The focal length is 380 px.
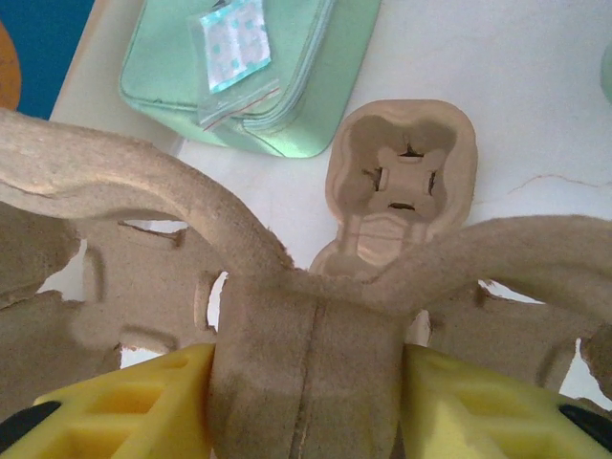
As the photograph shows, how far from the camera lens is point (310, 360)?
2.83 inches

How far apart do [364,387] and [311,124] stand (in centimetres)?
30.8

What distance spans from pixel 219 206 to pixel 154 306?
5.6 centimetres

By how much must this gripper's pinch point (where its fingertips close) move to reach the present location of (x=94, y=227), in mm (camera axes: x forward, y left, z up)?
(10, 60, 34)

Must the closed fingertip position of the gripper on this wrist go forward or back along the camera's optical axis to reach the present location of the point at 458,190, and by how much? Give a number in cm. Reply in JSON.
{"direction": "forward", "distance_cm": 15.7}

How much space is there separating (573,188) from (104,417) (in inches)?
13.21

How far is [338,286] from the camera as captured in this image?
74 millimetres

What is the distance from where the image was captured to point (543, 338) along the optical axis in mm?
90

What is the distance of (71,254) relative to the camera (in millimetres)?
107

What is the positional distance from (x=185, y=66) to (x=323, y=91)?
5.70 inches

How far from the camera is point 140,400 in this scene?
7.2cm

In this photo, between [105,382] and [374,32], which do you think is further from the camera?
[374,32]

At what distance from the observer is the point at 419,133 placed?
28.7 cm

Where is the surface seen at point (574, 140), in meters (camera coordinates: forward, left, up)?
(0.292, -0.212, 0.070)

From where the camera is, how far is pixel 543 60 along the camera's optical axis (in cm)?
31.2

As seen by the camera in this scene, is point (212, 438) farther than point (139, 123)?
No

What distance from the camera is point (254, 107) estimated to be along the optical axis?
324mm

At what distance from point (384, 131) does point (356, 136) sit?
0.024m

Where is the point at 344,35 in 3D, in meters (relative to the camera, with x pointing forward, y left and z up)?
(0.347, -0.038, 0.180)

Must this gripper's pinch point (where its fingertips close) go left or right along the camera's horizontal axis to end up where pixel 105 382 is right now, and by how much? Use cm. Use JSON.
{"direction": "left", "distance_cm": 3.9}

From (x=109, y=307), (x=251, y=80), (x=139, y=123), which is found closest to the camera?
(x=109, y=307)

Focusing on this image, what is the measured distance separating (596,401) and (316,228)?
257 millimetres

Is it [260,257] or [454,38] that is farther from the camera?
[454,38]

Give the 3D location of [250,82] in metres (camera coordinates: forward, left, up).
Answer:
(0.328, 0.047, 0.128)

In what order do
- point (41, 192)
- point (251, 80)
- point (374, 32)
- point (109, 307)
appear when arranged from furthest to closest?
point (374, 32), point (251, 80), point (109, 307), point (41, 192)

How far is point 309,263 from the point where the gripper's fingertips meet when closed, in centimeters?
28.6

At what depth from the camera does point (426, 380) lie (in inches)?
2.89
